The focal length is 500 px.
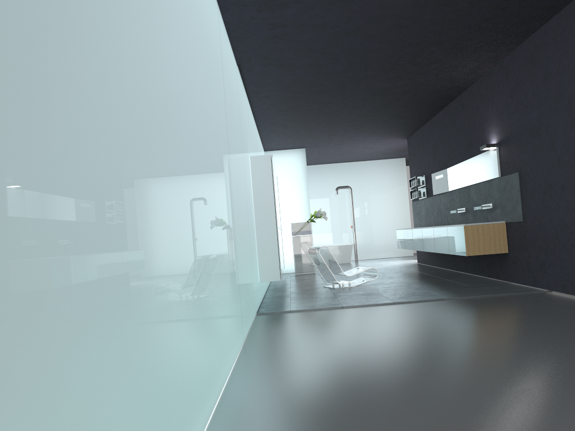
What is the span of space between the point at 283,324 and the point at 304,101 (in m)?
5.16

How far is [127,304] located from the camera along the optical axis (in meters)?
1.80

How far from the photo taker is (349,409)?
3.17 meters

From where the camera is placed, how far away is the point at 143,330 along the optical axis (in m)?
1.96

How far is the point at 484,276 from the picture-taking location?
990cm

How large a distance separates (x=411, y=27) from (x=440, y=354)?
4489 millimetres

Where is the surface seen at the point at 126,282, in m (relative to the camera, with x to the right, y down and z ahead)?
(-0.58, 0.20, 1.81)

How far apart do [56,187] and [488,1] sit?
20.6 feet

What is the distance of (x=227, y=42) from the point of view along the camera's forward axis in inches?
251

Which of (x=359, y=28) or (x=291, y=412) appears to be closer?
(x=291, y=412)

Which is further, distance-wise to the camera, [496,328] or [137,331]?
[496,328]

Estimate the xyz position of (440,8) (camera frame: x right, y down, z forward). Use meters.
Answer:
(1.90, -2.70, 6.17)

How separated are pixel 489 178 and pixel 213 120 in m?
6.46

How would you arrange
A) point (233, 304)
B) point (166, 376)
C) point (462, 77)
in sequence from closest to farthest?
point (166, 376) → point (233, 304) → point (462, 77)

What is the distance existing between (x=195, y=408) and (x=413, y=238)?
10.3 meters

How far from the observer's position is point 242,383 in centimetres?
396

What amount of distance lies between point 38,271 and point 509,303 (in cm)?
665

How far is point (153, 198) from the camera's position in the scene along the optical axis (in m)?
2.25

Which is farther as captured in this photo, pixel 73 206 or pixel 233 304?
pixel 233 304

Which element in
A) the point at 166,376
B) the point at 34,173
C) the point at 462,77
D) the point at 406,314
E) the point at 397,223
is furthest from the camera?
the point at 397,223

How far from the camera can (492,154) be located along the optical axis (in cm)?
897

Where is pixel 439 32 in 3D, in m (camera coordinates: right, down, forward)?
(2.12, -2.71, 6.96)

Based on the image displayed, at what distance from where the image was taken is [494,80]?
343 inches
